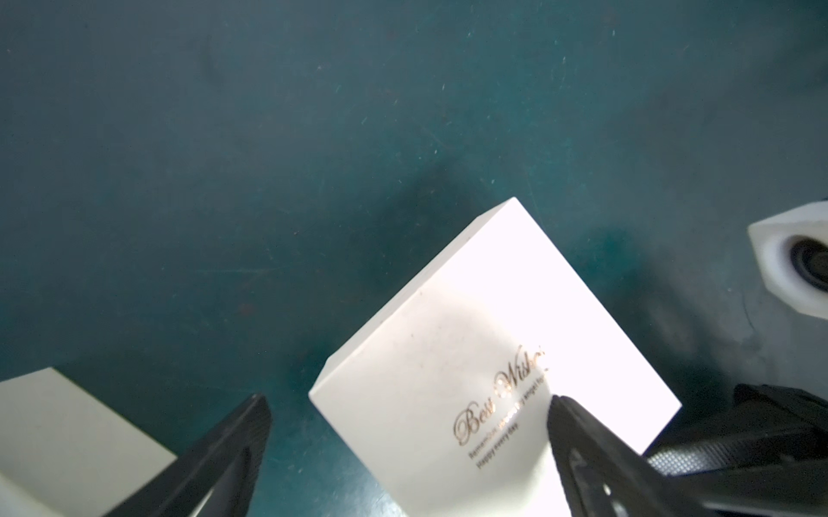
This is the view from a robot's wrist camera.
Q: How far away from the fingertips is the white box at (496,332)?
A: About 3.8 centimeters.
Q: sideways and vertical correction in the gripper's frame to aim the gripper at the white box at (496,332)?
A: Right: 2.7 centimeters, up: 2.5 centimeters.
